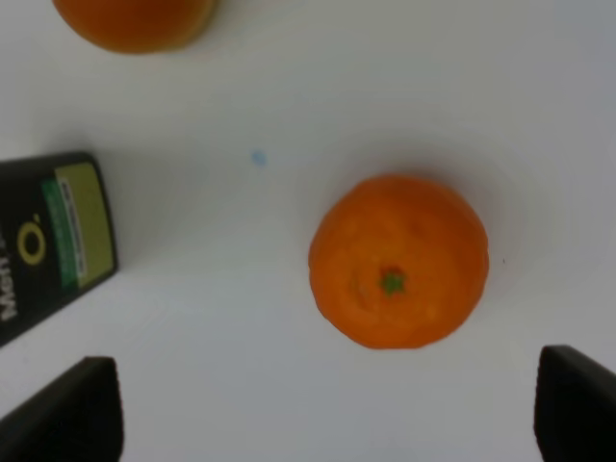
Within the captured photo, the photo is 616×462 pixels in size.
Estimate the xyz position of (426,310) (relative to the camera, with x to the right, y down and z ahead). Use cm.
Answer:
(4.6, 3.1, 23.0)

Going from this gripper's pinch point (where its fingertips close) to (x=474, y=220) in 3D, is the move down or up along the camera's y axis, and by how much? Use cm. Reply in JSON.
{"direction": "up", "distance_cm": 3.5}

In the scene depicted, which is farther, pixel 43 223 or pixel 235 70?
pixel 235 70

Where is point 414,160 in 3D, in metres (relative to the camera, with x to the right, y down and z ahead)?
(0.049, -0.034, 0.273)

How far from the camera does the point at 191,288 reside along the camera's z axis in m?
0.293

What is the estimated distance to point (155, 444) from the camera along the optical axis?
0.314m

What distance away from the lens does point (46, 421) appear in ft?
0.284

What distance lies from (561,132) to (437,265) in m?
0.095

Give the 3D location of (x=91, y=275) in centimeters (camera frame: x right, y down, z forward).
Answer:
(-9.5, 1.9, 25.8)

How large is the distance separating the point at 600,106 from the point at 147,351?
9.67 inches

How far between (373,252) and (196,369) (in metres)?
0.128

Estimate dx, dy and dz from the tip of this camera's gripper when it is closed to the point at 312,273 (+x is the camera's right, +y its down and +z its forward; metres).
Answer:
(-0.001, -0.012, 0.126)

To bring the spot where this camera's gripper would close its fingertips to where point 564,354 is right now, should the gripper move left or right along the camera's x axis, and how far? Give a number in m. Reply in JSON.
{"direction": "right", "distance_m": 0.046}

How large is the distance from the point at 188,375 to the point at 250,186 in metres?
0.105

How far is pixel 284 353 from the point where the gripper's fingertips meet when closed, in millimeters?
181

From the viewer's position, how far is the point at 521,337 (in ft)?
0.945

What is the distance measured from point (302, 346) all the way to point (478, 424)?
0.098 metres

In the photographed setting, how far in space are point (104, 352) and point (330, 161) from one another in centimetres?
15.2

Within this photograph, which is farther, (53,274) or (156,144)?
(156,144)

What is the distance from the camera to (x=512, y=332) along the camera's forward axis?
0.944 feet

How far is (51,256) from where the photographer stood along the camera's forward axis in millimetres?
229

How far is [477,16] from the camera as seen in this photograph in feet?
0.852

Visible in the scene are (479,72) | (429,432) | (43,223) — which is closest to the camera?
(43,223)

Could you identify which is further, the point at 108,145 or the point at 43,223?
the point at 108,145

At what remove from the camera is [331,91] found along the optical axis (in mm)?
270

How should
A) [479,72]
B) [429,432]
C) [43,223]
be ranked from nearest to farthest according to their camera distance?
[43,223] < [479,72] < [429,432]

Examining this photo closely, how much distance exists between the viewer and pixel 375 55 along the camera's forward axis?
265 mm
